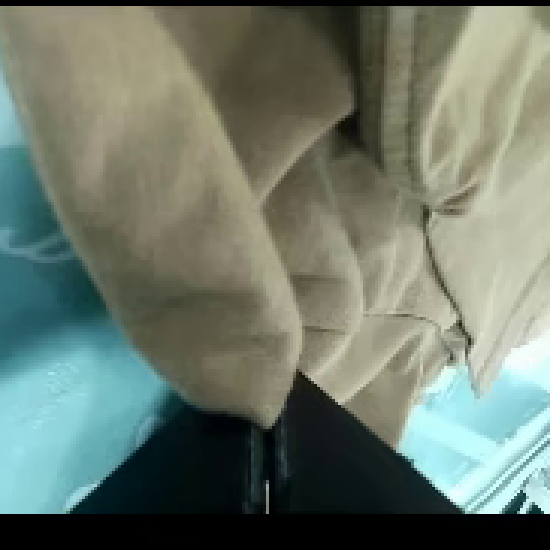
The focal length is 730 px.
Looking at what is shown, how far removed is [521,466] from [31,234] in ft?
1.803

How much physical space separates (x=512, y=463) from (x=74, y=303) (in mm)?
502

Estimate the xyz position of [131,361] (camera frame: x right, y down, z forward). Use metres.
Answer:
(-0.032, 0.019, 0.163)

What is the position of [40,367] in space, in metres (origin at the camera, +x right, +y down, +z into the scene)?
(-0.047, 0.018, 0.144)

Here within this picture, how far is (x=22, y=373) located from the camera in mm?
142

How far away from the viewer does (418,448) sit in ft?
1.173

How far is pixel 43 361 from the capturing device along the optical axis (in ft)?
0.474

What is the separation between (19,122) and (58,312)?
1.60 inches

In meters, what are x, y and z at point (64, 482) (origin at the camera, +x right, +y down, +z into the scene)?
(-0.048, 0.048, 0.168)

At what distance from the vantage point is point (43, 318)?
13.9cm

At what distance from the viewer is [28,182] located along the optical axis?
0.122 m

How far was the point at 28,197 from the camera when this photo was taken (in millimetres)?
123

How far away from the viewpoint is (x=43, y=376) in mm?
147

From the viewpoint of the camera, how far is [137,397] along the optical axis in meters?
0.171

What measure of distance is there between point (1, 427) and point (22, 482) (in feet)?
0.062

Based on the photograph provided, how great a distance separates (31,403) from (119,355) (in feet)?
0.069

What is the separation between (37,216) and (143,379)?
56 millimetres

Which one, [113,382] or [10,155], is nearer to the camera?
[10,155]

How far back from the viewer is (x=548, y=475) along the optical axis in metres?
0.641
